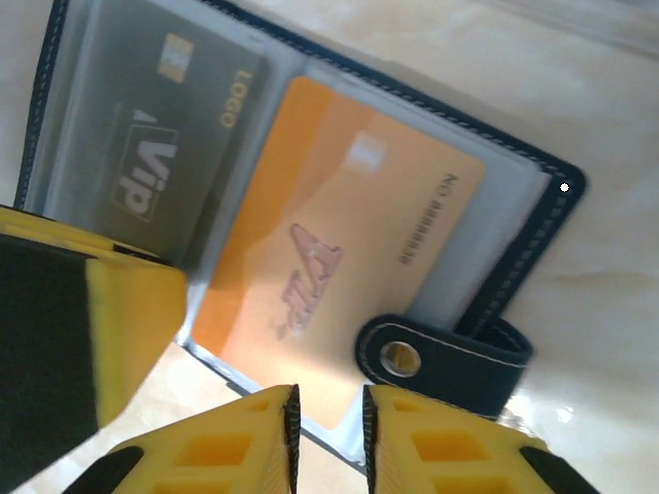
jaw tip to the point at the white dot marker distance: 76 mm
